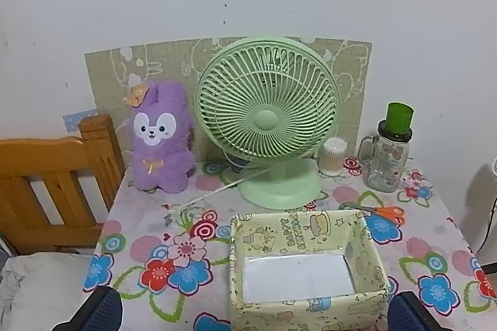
**Question:** how wide the green desk fan seen at (267, 97) is? In cm, please.
**Answer:** 21.3 cm

**Question:** how big is the purple plush toy seen at (163, 160) lengthwise
In cm, please.
**Answer:** 22.7 cm

**Question:** Find the real distance, not the image one, between the green cap seen at (398, 120) and the purple plush toy seen at (163, 160). In cm, please.
**Answer:** 47.1 cm

**Question:** Which sits further from the lens, the green desk fan seen at (267, 97) or the green cap seen at (398, 120)?
**Answer:** The green cap

**Question:** What's the depth of the purple plush toy seen at (163, 160) in this frame? In cm, please.
**Answer:** 62.4 cm

